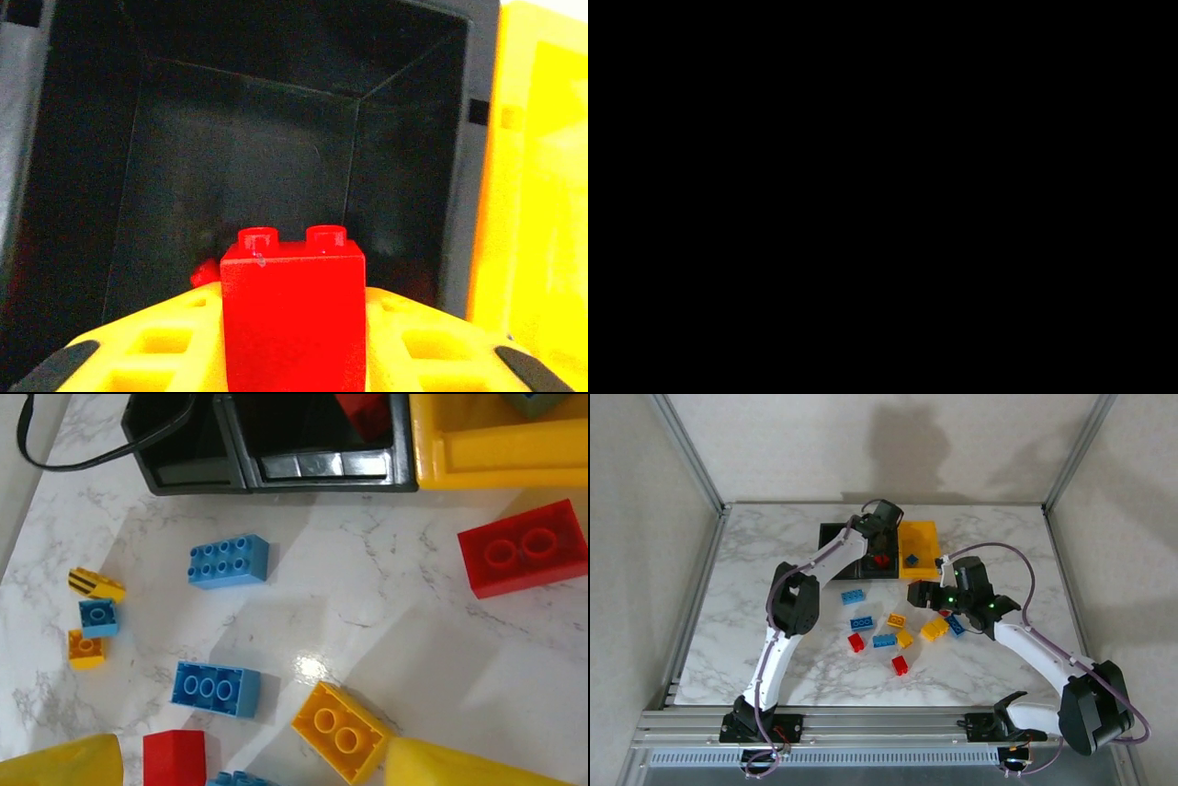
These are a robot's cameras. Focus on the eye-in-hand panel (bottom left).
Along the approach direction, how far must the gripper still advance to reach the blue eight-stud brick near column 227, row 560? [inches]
About 8.9 in along the axis.

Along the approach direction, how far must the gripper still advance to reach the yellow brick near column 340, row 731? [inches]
About 4.1 in along the axis.

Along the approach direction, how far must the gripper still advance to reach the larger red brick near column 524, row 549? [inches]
About 4.6 in along the axis.

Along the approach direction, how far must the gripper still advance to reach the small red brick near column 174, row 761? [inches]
About 5.3 in along the axis.

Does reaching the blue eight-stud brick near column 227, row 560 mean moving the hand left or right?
Should be left.

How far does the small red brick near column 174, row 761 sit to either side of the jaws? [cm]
Approximately 5.3 cm left.

